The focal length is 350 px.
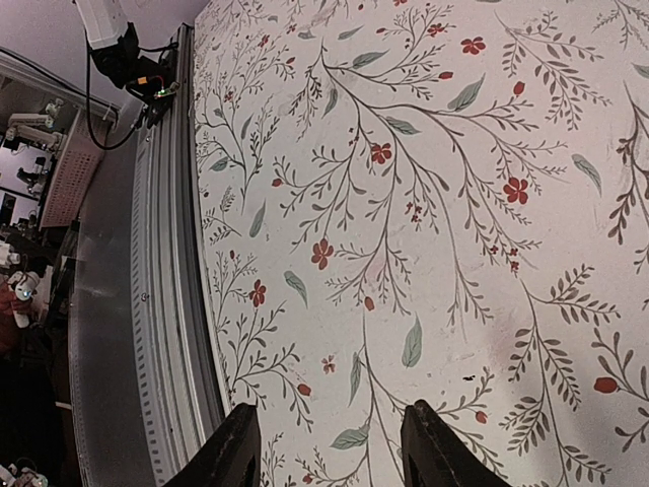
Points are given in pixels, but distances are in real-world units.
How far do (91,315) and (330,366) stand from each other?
0.534m

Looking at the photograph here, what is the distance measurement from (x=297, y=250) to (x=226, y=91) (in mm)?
243

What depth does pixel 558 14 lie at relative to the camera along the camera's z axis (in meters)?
0.148

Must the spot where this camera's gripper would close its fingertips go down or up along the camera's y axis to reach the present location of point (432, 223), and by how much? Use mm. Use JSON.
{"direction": "up", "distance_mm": 62}

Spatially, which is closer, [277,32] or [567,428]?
[567,428]

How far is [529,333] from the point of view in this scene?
0.134 m

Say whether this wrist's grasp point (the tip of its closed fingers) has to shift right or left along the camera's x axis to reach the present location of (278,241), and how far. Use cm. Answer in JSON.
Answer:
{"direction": "left", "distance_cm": 3.6}

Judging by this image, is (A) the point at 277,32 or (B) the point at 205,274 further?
(A) the point at 277,32

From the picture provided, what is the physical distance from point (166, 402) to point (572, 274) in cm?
35.1

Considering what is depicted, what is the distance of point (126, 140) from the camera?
55.9cm

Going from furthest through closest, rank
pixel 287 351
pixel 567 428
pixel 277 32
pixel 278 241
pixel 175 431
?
pixel 277 32 > pixel 175 431 > pixel 278 241 > pixel 287 351 > pixel 567 428

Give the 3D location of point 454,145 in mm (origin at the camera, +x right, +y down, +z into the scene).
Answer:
(72, -54, 179)

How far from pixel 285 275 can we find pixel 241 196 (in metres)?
0.094

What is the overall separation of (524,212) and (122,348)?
1.534 feet

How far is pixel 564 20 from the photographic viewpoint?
0.145 m

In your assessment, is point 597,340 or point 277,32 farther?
point 277,32

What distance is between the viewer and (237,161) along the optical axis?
0.308m

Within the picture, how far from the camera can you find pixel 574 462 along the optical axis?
0.339 ft

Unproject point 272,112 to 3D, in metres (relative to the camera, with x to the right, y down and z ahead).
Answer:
(-0.048, -0.116, 0.294)

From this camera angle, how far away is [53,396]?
70.9 cm

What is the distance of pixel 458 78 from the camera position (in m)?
0.186

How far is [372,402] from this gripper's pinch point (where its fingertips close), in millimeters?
91

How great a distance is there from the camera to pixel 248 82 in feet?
1.110

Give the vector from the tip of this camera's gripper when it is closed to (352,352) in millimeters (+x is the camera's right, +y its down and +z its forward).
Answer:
(14, 11, 96)

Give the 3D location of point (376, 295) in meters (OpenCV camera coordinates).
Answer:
(0.028, 0.030, 0.189)

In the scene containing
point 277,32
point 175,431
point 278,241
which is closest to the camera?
point 278,241

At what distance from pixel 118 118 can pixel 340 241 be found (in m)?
0.811
